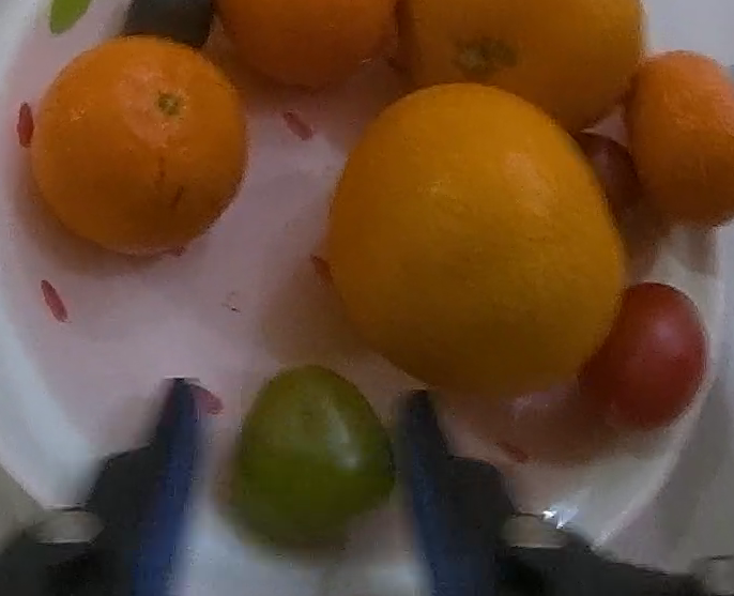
| the point at (112, 33)-the point at (686, 503) closer to camera | point at (112, 33) |
| the point at (271, 157) z-depth (meters) | 0.152 |
| the point at (519, 204) z-depth (meters) | 0.105 |
| the point at (112, 33) → the point at (706, 133) length (meters) | 0.140 |
